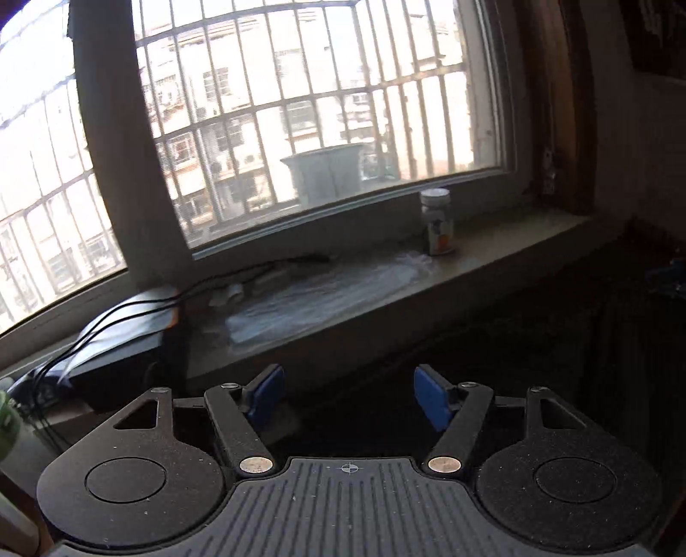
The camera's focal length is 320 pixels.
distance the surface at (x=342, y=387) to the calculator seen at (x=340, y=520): not in the image
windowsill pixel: (x=493, y=253)
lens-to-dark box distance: 244mm
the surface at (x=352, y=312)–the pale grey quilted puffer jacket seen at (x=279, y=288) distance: not in the image
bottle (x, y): (x=437, y=223)
